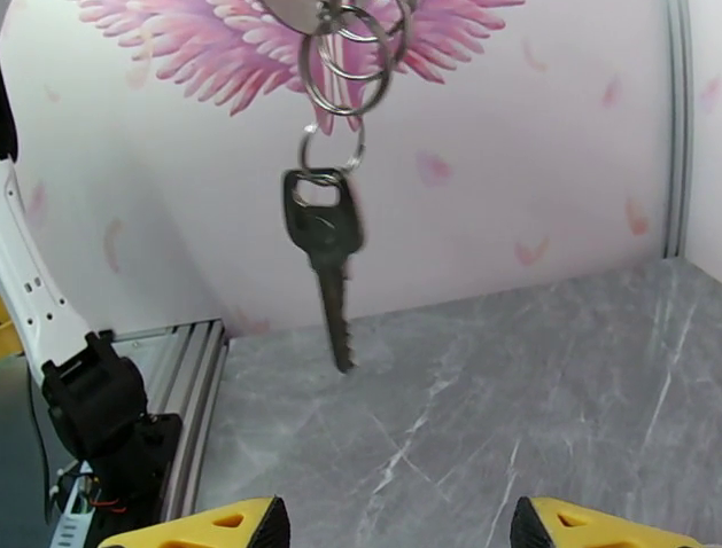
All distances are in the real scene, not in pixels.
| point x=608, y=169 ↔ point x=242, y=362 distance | 58.8 cm |
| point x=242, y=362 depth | 57.2 cm |
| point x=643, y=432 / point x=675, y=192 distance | 48.3 cm |
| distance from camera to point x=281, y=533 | 8.8 cm |
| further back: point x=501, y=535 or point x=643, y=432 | Point x=643, y=432 |
